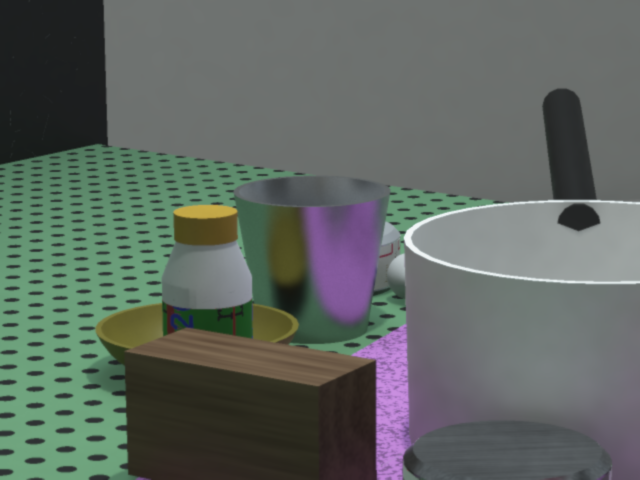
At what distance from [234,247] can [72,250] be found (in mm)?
405

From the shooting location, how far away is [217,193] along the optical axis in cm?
156.5

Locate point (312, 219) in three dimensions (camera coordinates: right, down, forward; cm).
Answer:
(-0.4, -1.1, 113.9)

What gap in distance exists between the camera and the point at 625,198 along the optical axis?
196.92 inches

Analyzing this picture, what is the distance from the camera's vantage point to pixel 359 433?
919 millimetres

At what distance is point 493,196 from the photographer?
489.4cm

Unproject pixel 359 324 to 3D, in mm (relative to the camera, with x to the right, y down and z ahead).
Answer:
(22, 46, 1176)

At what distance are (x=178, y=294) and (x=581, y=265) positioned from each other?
0.208 metres

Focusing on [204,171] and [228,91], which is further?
[228,91]

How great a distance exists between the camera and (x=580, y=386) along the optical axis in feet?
2.981

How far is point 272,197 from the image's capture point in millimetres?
1211

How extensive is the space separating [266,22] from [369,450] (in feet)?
12.313

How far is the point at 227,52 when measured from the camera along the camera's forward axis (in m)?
4.623

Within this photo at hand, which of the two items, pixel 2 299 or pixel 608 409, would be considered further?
pixel 2 299

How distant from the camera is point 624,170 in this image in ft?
16.356

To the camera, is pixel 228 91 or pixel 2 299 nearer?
pixel 2 299

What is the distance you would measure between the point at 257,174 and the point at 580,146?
0.534 metres

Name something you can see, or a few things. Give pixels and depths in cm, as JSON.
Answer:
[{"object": "cup", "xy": [314, 250], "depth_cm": 114.6}]
